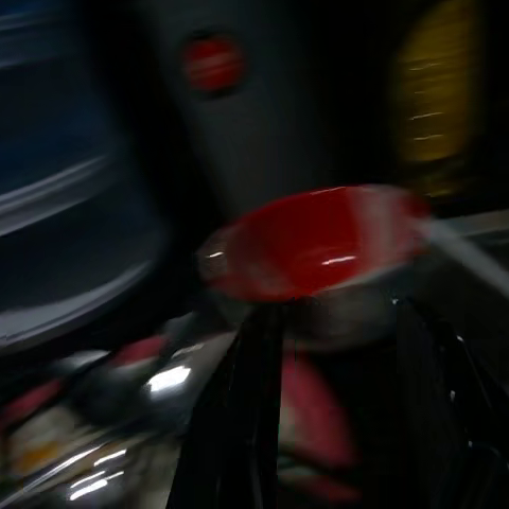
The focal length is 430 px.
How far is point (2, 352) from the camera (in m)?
0.338
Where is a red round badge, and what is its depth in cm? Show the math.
Pixel: (213, 63)
Opposite edges: (183, 69), (243, 57)
Apparent size = sqrt((243 - 183)^2 + (69 - 57)^2) = 61 px
Real size: about 4.5 cm
Distance from the camera = focal length * real size / apparent size = 430 * 4.5 / 61 = 31.7 cm
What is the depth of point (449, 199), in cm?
41.5
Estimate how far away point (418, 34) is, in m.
0.365
